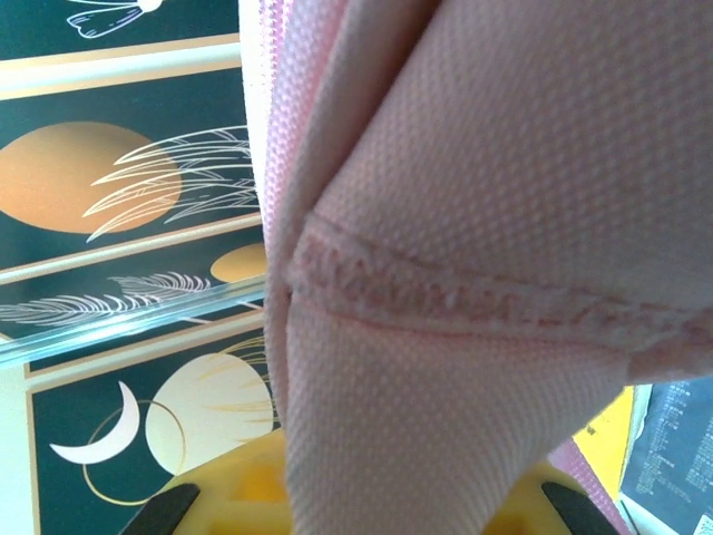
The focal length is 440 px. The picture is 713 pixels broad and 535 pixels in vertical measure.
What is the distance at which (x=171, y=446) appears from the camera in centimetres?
87.0

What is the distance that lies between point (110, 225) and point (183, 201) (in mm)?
116

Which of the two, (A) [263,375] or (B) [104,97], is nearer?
(B) [104,97]

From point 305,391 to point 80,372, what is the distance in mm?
1036

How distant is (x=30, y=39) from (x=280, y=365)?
1.637 ft

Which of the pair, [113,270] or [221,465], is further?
[113,270]

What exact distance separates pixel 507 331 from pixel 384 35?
4.0 cm

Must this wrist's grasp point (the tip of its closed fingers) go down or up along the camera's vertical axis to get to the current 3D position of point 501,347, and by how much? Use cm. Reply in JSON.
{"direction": "up", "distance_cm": 2.5}

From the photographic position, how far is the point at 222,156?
0.623 metres

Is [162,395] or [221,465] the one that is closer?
[221,465]

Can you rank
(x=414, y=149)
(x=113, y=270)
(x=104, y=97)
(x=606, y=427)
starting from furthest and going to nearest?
(x=113, y=270), (x=104, y=97), (x=606, y=427), (x=414, y=149)

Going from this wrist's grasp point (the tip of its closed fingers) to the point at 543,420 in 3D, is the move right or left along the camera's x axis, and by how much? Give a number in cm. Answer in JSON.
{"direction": "right", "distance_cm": 2.3}

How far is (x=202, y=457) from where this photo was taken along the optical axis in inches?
34.24

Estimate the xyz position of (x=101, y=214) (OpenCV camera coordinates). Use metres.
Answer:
(-0.374, -0.085, 0.642)

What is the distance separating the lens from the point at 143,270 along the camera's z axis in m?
0.817

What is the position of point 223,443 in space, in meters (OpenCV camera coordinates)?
(-0.268, 0.345, 0.885)

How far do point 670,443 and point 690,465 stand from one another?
0.054 feet

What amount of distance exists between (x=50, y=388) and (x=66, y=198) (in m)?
0.501

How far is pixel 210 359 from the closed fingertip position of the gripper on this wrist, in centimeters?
92.8

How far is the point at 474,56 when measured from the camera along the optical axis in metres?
0.049

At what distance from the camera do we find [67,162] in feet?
1.762

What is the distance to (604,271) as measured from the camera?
55 mm

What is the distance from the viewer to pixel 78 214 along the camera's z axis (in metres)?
0.625

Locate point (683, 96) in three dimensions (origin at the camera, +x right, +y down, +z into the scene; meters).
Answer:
(0.034, -0.018, 0.046)

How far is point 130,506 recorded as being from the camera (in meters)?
0.819

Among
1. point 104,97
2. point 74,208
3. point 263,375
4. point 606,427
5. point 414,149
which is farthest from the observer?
point 263,375

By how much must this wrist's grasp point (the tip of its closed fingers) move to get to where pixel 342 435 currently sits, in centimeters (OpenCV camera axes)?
(-0.4, -1.4, -3.8)
